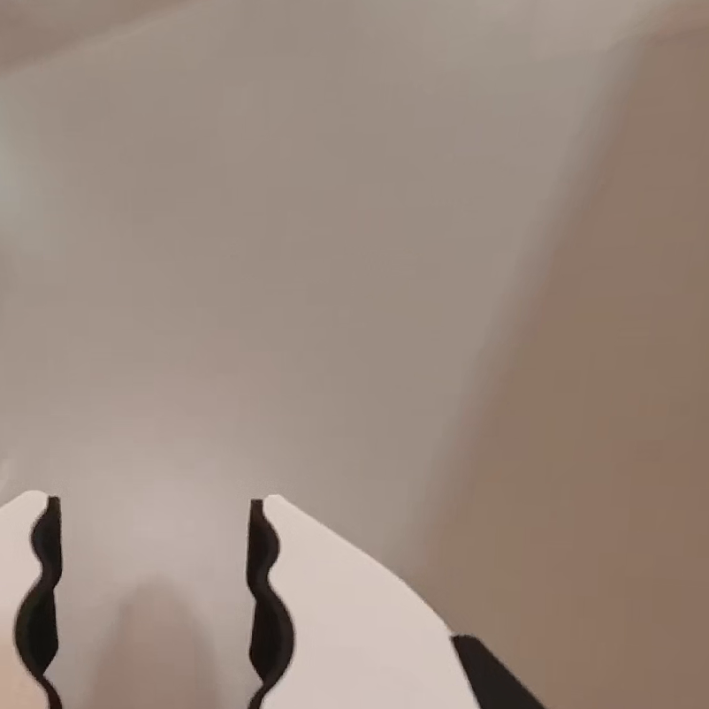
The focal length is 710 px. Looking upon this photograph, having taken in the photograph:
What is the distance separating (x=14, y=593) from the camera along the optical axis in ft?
0.28

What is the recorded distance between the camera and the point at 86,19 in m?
0.50

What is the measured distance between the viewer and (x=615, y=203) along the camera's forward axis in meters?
0.23

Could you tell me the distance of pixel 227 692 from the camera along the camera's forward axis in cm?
16.8

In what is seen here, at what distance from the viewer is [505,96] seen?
0.893 feet

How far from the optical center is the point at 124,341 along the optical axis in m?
0.28

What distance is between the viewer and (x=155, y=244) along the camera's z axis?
31.1 centimetres
